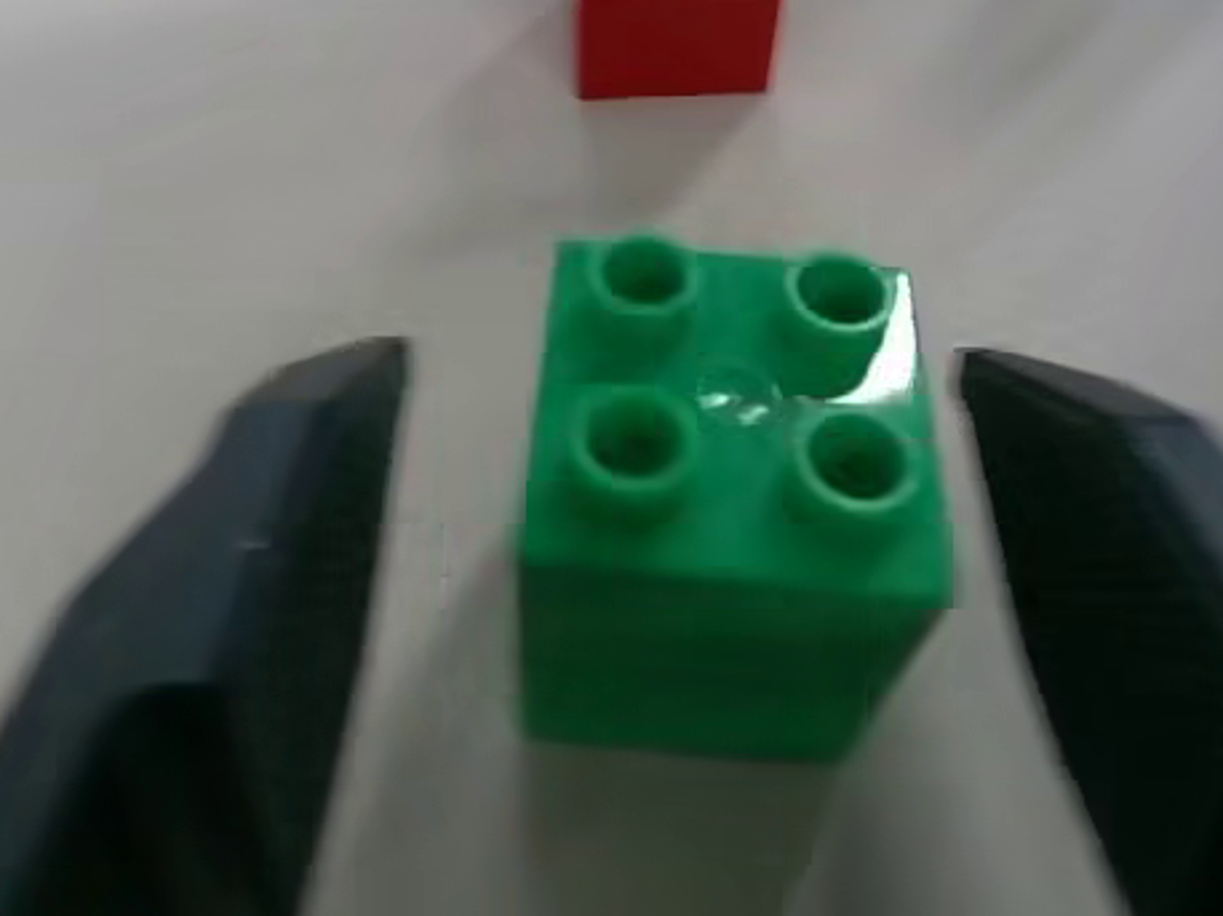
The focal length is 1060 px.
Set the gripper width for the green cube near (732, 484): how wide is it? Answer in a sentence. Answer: The real-world width of the green cube near (732, 484) is close to 3.2 cm.
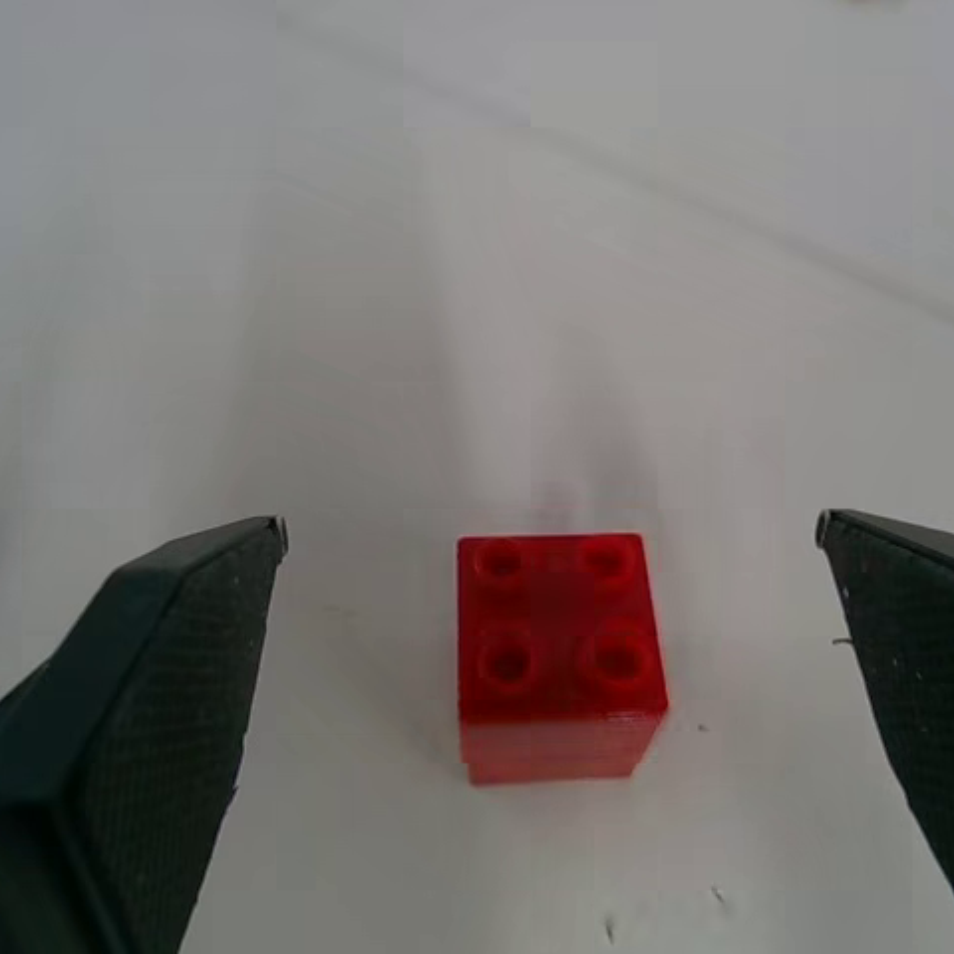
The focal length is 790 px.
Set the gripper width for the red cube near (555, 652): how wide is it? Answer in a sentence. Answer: The real-world width of the red cube near (555, 652) is close to 3.0 cm.
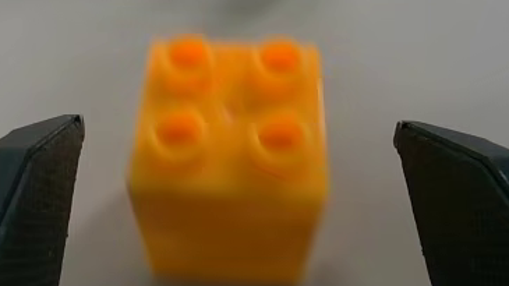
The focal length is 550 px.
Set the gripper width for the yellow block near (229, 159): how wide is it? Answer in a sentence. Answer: The real-world width of the yellow block near (229, 159) is close to 2.9 cm.
